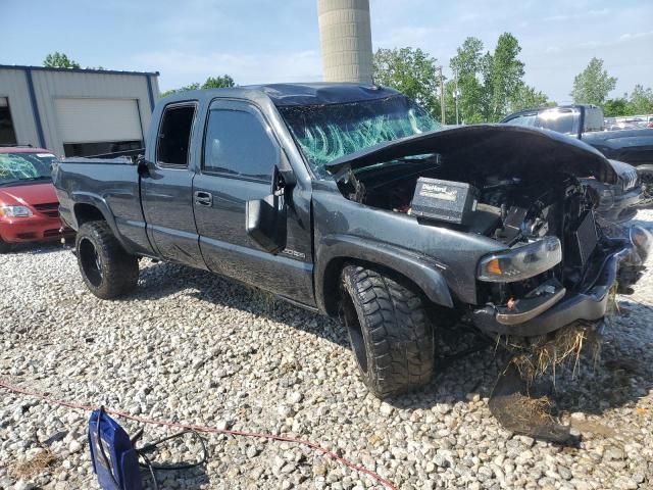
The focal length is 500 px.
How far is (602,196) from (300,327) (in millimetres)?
2475

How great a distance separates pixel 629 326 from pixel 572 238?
1.24 metres

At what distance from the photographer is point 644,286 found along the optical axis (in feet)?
14.6

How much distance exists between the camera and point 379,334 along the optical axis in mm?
2637

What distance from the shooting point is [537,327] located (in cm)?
236

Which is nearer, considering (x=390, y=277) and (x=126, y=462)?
(x=126, y=462)

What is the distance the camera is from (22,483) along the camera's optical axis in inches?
96.0

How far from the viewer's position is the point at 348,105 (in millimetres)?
3686

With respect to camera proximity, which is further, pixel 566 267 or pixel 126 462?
pixel 566 267

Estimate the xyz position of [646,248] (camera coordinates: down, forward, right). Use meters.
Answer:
(0.02, 3.14, 2.00)

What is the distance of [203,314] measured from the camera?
14.6 ft

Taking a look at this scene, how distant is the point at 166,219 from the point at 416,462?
8.86 ft

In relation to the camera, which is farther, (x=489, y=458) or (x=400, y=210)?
(x=400, y=210)

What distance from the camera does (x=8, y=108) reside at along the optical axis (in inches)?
744

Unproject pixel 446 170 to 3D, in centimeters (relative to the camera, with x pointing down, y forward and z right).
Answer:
(-47, 318, 76)

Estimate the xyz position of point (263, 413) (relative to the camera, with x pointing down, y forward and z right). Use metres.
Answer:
(0.98, 2.92, -0.37)

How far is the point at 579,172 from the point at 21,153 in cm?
907

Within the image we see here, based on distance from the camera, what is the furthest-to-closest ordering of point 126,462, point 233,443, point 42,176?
point 42,176, point 233,443, point 126,462

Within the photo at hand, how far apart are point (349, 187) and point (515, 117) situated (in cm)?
644

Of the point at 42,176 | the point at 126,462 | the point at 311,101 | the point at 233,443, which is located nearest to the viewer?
the point at 126,462

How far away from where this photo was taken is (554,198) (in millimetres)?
2902

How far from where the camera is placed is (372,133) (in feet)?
11.8

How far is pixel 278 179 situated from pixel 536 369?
1.79 meters
